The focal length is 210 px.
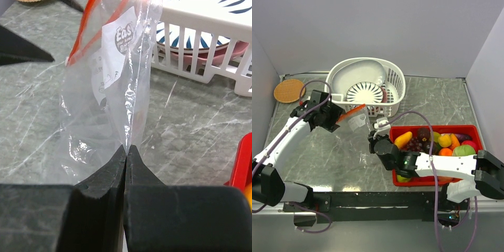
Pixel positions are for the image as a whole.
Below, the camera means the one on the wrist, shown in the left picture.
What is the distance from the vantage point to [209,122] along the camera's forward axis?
33.8 cm

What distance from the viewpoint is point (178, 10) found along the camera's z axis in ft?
0.766

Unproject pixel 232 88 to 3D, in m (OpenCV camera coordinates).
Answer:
(0.190, -0.068, 0.359)

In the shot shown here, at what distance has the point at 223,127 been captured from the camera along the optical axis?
33.1 centimetres

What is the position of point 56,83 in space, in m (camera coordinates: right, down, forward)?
(-0.140, -0.087, 0.426)

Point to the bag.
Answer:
[101,100]

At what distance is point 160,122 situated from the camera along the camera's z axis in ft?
1.157

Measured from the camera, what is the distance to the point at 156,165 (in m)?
0.322

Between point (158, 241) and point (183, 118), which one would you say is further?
point (183, 118)

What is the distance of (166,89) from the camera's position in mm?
380

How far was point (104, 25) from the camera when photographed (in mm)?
166

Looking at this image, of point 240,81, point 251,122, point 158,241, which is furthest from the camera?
point 251,122

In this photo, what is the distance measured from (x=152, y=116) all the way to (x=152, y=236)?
0.334m

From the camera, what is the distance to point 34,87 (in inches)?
16.94

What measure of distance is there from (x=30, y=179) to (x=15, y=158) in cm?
5.1

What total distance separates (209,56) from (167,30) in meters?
0.071

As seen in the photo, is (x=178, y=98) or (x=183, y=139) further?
(x=178, y=98)

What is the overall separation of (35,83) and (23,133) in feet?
0.369
